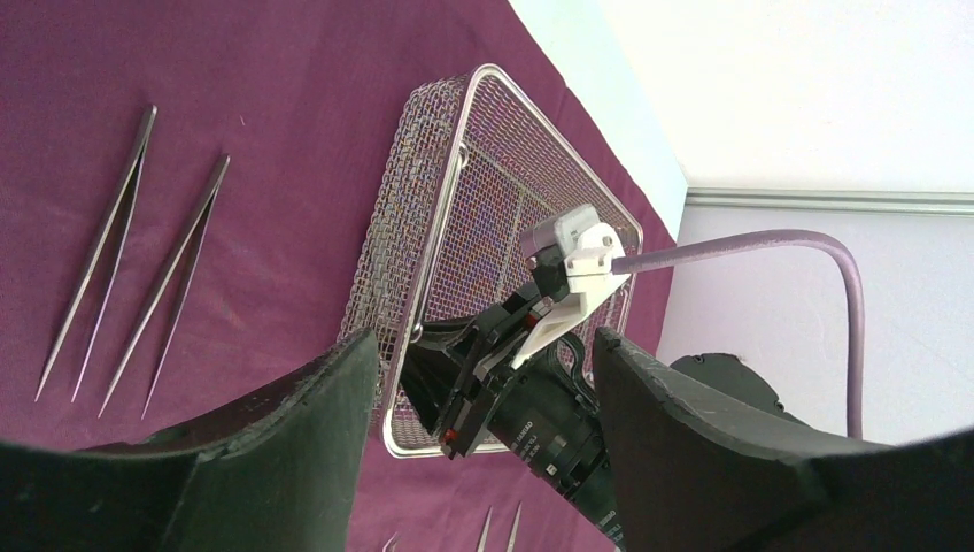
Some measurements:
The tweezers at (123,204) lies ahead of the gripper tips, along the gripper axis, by 0.082 m.
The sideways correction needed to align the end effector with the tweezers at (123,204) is 0.160 m left.
